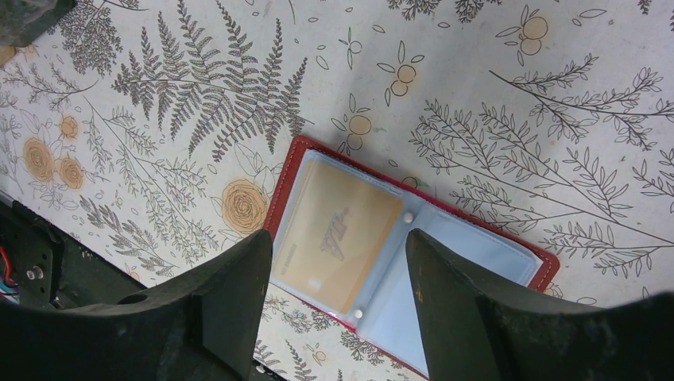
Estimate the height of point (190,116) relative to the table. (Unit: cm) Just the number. 0.0
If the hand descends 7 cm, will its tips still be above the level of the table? no
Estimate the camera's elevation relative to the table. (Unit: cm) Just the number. 19.0
